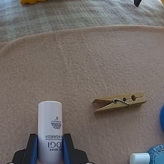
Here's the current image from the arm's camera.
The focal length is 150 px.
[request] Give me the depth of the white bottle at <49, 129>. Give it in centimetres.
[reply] About 10.6 cm.
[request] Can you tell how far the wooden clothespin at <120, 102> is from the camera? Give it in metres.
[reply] Somewhere near 0.140 m.
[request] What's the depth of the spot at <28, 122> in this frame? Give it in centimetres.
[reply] It's about 12.5 cm away.
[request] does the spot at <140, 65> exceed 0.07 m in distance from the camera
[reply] Yes.
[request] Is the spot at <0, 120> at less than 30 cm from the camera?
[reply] Yes.
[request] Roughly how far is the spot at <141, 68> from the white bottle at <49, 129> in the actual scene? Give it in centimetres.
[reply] About 13.6 cm apart.
